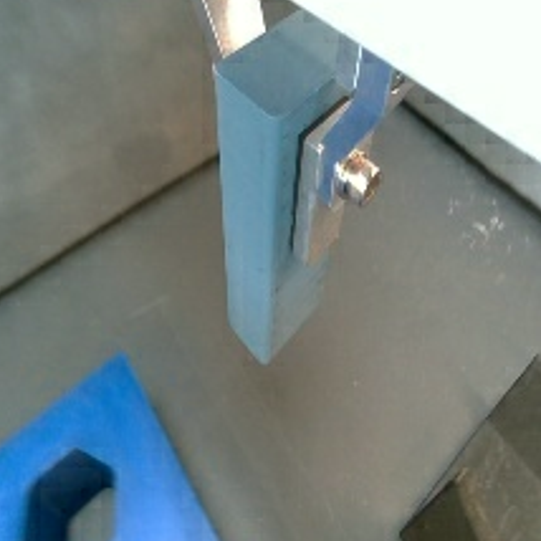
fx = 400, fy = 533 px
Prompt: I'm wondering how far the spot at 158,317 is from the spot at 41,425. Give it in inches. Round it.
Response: Looks like 4 in.

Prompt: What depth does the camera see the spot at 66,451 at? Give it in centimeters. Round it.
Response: 18 cm or so.

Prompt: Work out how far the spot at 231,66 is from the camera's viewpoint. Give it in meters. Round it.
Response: It's 0.11 m away.

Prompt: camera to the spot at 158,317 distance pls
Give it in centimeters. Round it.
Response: I'd say 27 cm.

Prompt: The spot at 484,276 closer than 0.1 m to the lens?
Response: no

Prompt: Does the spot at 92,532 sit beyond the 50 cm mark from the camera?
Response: no

